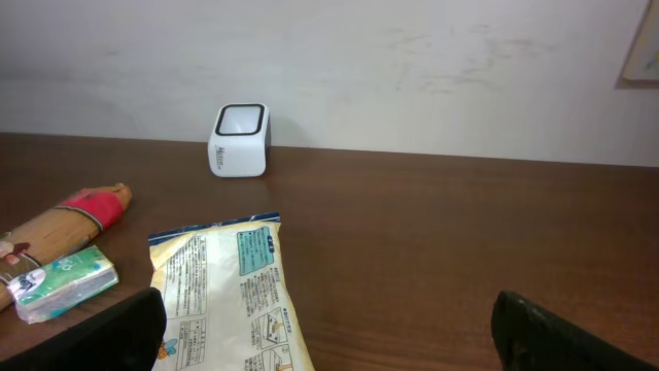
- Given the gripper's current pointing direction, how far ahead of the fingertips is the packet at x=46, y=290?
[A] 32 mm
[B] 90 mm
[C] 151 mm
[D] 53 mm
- C
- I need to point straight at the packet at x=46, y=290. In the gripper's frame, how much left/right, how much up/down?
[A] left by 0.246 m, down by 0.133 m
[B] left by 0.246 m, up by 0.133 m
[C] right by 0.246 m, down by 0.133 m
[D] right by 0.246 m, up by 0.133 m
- A
